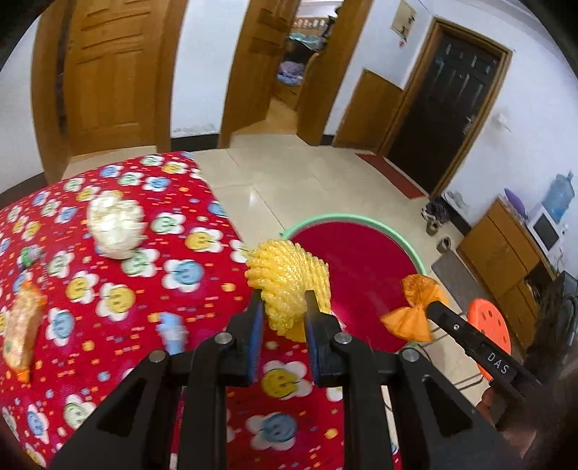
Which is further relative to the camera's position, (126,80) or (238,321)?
(126,80)

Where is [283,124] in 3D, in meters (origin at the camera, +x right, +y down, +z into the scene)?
(-0.031, -1.251, 2.192)

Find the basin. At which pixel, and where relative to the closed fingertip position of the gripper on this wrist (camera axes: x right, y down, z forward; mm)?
[361,218], offset (126, -70, 223)

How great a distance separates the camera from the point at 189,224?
23.6 centimetres

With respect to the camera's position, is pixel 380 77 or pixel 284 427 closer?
pixel 284 427

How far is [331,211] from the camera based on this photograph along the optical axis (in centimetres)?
130.7

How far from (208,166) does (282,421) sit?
1.409 m

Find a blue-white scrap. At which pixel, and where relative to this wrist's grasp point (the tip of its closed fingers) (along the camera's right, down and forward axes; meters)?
(173,333), offset (-0.081, 0.033, 0.005)

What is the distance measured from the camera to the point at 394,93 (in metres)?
1.775

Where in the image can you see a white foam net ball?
[116,227]

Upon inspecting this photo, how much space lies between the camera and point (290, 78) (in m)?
2.816

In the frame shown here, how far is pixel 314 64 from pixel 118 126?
2.504 meters

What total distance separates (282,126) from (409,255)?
219.7cm

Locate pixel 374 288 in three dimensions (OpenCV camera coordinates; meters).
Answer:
(0.168, 0.093, 0.394)

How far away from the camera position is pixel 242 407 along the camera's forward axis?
12.8 cm

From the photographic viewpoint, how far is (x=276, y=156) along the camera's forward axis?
160.1 centimetres

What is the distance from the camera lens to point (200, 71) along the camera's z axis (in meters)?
0.974

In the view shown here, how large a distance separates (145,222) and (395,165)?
2725 millimetres

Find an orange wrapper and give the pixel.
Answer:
[22,325]

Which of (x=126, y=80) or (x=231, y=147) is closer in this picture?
(x=126, y=80)

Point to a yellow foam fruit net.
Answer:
(289, 280)

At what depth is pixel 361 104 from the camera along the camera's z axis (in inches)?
69.29

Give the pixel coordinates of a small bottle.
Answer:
[31, 254]
